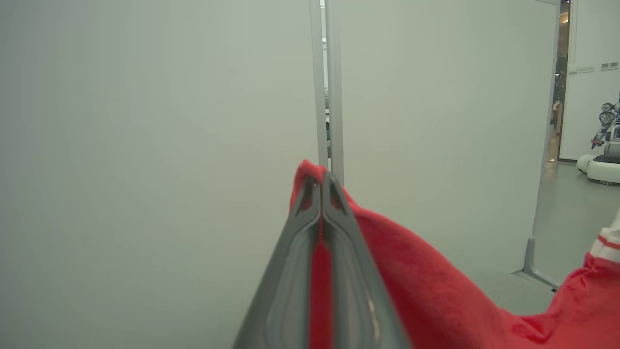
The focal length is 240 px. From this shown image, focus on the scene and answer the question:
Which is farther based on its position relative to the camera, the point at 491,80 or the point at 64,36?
the point at 491,80

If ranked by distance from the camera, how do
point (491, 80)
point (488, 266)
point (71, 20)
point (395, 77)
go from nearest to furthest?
point (71, 20) < point (395, 77) < point (491, 80) < point (488, 266)

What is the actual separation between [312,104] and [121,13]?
0.46m

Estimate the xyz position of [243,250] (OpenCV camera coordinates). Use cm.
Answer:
(-18.0, 23.1, 65.2)

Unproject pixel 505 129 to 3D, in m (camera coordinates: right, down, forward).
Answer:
(0.778, -0.149, 0.915)

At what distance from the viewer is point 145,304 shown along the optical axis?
22.92 inches

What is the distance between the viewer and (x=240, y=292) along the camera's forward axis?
665 mm

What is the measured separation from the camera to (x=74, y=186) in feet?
1.63

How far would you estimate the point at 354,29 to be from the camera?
660 mm

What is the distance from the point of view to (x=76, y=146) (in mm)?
485

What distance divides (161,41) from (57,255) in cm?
53.1

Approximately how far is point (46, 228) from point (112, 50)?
16.23 inches

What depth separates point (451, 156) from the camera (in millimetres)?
850

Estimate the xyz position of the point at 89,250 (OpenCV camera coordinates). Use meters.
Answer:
(-0.504, 0.193, 0.524)

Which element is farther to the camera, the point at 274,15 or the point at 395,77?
the point at 395,77

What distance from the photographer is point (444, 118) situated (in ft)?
2.68

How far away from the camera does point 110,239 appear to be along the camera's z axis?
1.758 feet

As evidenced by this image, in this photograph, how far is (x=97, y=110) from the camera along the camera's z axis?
48.6 centimetres

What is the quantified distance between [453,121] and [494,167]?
0.30 metres

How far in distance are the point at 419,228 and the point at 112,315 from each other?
3.094ft

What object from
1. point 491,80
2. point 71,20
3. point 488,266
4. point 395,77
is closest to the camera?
point 71,20

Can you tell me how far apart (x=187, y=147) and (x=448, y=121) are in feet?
2.72

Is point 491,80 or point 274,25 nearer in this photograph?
point 274,25
